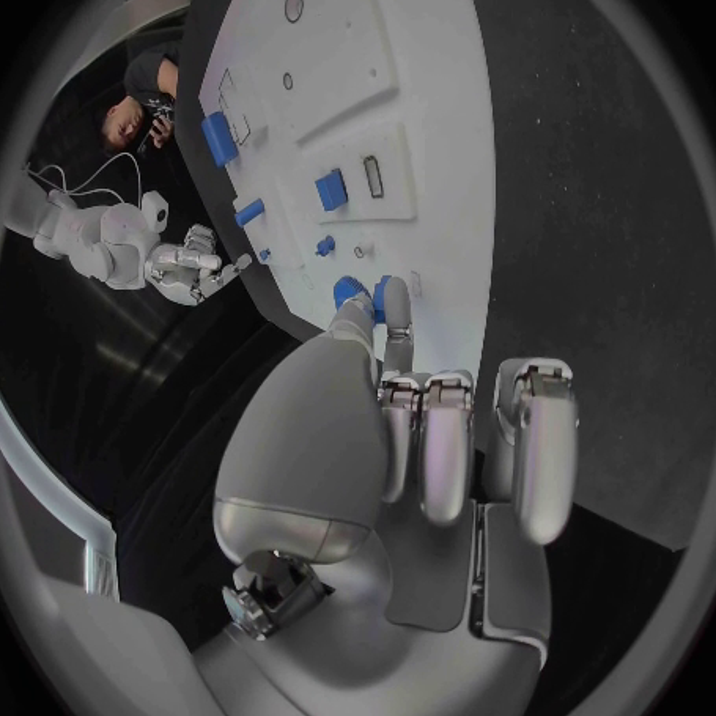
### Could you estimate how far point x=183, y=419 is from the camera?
98.3 cm

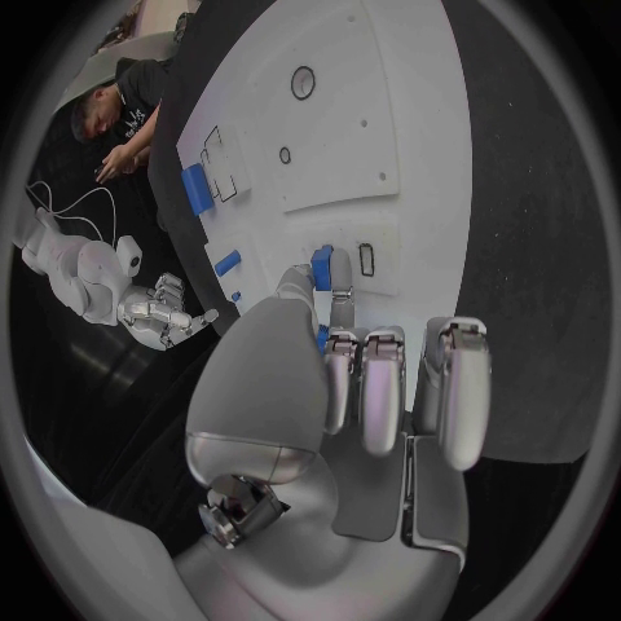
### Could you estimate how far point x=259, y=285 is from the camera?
24.7 cm

